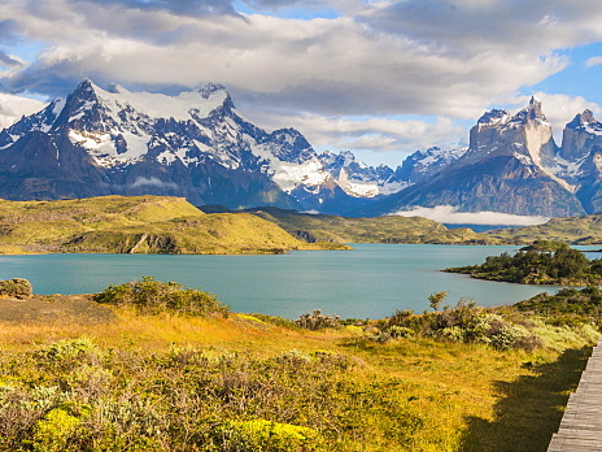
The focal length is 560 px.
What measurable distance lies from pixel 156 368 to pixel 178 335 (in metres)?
16.0

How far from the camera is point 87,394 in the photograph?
14.8 meters

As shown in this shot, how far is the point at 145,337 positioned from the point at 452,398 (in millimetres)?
18310

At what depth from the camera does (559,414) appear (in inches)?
779

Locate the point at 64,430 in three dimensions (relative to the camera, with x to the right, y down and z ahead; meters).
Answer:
(-4.62, 4.25, 12.62)

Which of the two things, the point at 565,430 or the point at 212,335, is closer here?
the point at 565,430

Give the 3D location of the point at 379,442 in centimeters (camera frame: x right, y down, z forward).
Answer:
(230, 620, 1553)

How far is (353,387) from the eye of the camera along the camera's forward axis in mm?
20380

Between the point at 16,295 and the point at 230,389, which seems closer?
the point at 230,389

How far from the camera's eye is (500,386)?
24616mm

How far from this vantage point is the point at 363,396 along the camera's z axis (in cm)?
1931

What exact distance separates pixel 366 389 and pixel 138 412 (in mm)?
8855

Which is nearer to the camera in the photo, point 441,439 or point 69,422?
point 69,422

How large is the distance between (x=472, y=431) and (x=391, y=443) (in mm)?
3694

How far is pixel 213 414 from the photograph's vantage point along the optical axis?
47.5ft

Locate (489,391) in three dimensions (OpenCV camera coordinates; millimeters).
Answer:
(8474, 7472, 23548)

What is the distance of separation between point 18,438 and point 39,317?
22830 millimetres

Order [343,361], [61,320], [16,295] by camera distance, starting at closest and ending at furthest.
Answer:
[343,361] < [61,320] < [16,295]

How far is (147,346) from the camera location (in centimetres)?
2847

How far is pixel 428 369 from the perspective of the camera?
1095 inches

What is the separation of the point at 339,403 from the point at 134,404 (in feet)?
20.9

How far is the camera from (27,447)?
1235 cm

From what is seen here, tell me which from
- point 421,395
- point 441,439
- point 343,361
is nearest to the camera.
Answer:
point 441,439
